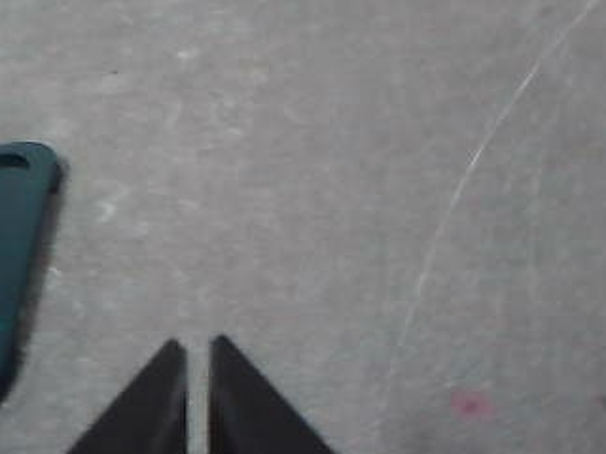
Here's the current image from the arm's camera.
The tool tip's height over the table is 11.3 centimetres.
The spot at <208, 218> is 0.0 centimetres above the table.
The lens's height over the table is 20.5 centimetres.
